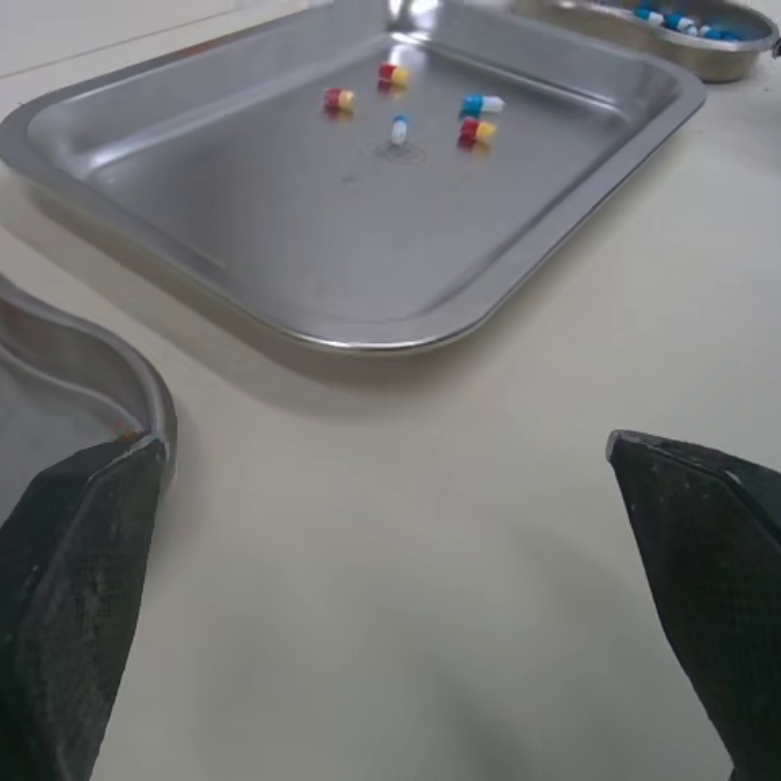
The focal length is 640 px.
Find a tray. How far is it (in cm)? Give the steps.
Position in the image: (357, 243)
Edges: (26, 175), (627, 175)
Apparent size = 627 - 26 = 601 px
Real size ≈ 22.6 cm
Depth = focal length * real size / apparent size = 640 * 22.6 / 601 = 24.1 cm
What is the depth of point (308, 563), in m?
0.153
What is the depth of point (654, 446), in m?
0.092
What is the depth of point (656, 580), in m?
0.090
